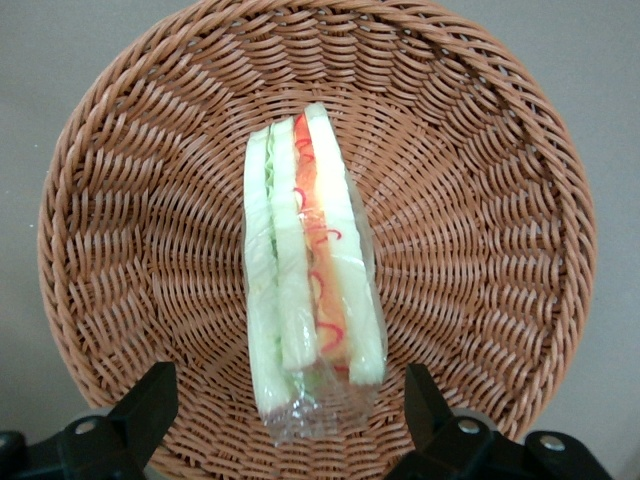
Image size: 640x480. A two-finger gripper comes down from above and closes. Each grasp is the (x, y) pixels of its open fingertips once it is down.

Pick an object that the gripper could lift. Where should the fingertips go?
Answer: [[214, 300], [418, 323]]

